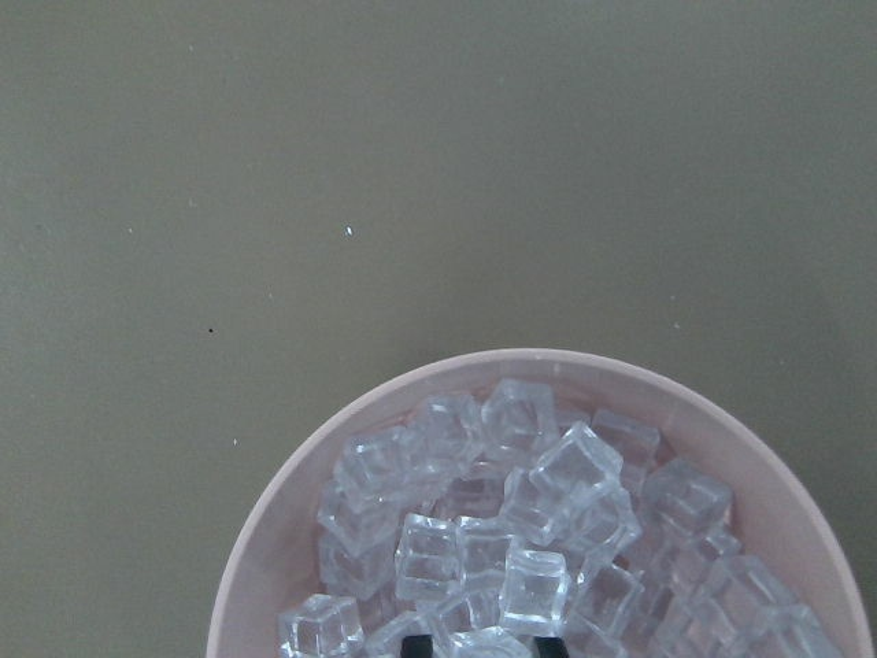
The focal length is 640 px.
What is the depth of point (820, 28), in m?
0.333
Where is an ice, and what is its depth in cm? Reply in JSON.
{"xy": [321, 627], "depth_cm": 24.7}
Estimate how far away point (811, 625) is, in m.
0.219
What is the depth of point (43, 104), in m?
0.352
